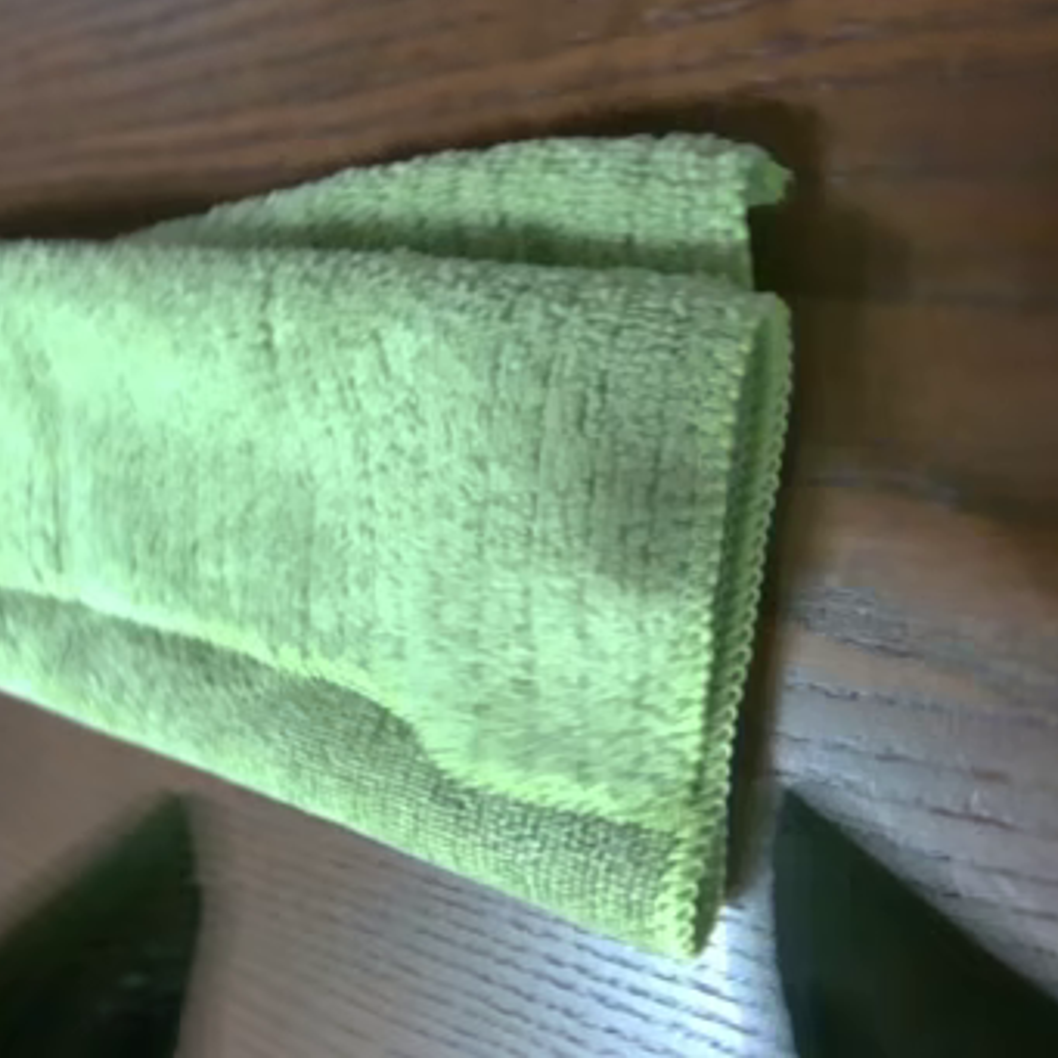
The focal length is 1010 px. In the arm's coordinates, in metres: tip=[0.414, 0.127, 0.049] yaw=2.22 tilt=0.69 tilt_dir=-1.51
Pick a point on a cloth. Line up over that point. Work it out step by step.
Cloth: at (296, 473)
Spot straight below the gripper: (672, 740)
Error right in the picture ≈ -0.060 m
Error up in the picture ≈ 0.034 m
Picture right, in the arm's axes = (cos(yaw), sin(yaw)) = (cos(2.22), sin(2.22)) = (-0.605, 0.797)
Picture up, in the arm's axes = (-sin(yaw), cos(yaw)) = (-0.797, -0.605)
Move = error right × picture right + error up × picture up = -0.060 × (-0.605, 0.797) + 0.034 × (-0.797, -0.605) = (0.009, -0.068) m
Goal = tip + move = (0.414, 0.127) + (0.009, -0.068) = (0.423, 0.059) m
Length of the move = √(0.009² + (-0.068)²) = 0.069 m
Lined up before the move (within 0.02 m)? 0.069 ≥ 0.02, so no
